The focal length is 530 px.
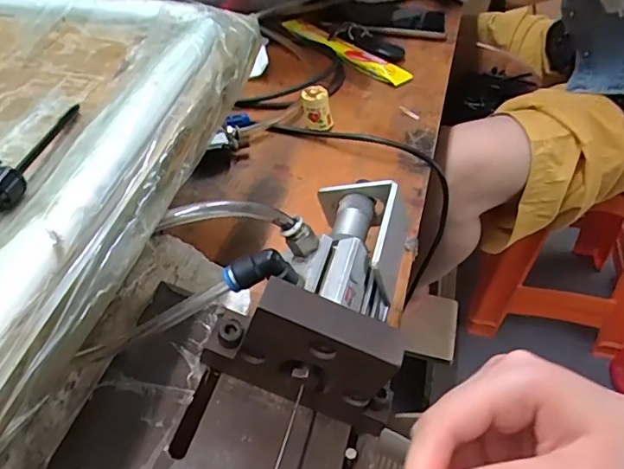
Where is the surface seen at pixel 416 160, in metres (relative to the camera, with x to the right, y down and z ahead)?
(0.098, -0.069, 0.497)

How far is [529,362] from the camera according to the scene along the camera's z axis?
213 mm

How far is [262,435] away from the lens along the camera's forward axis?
0.270m

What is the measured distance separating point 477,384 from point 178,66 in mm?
233

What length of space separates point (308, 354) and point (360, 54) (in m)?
0.487

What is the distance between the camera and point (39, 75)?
32.3 centimetres

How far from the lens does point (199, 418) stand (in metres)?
0.267

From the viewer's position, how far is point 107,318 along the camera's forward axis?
0.300 metres

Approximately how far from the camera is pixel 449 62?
2.191ft

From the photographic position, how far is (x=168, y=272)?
13.20 inches

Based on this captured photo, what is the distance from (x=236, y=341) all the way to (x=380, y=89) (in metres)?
0.410

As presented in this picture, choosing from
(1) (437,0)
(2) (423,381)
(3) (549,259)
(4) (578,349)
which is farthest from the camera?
(3) (549,259)

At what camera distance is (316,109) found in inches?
20.27

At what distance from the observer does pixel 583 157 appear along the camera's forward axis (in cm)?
71.4

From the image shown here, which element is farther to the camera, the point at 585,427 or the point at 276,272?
the point at 276,272

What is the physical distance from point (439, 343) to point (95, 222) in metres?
0.886

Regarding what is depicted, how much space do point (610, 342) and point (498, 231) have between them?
0.526 m

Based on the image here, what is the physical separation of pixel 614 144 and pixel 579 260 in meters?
0.745

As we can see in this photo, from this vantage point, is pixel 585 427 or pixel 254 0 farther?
pixel 254 0

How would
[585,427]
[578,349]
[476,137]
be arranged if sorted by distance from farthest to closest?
1. [578,349]
2. [476,137]
3. [585,427]

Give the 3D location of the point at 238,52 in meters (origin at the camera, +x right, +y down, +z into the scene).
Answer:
(-0.048, -0.120, 0.349)

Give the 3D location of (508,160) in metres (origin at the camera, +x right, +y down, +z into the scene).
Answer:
(0.249, -0.094, 0.671)

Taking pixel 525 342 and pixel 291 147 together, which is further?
pixel 525 342
